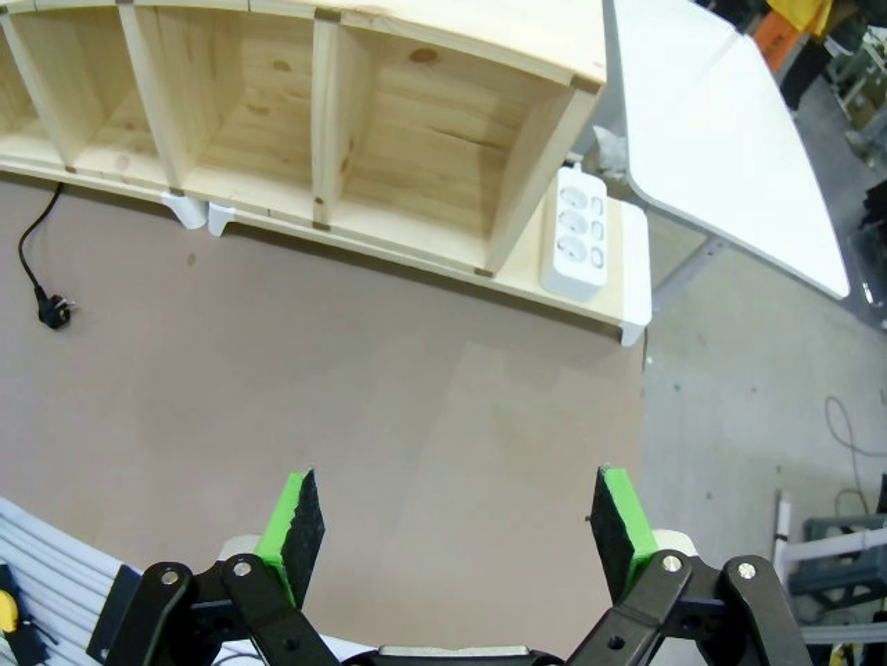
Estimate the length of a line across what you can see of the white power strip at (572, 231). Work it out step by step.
Physical size: about 7.7 cm
Edge pixels: (543, 230), (606, 234)
Size in pixels = sqrt((606 - 543)^2 + (234 - 230)^2) = 63 px
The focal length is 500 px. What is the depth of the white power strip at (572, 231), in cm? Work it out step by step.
Depth = focal length * physical size / size in pixels = 500 * 7.7 / 63 = 61.1 cm
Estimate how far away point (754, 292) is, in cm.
199.8
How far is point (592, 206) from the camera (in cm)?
59.9
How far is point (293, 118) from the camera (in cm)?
57.8
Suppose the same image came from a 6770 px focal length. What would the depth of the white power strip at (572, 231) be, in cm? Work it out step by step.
Depth = focal length * physical size / size in pixels = 6770 * 7.7 / 63 = 827.4 cm
